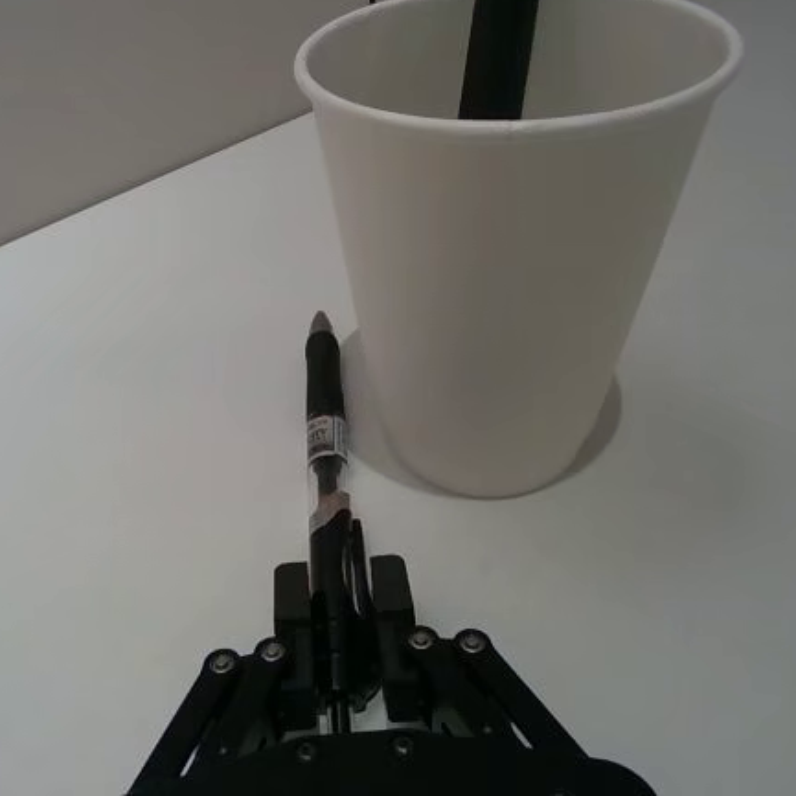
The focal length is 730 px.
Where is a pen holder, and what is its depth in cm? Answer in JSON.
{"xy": [500, 239], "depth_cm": 13.8}
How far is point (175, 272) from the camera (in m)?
0.308
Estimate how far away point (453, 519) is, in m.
0.192
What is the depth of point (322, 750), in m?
0.117
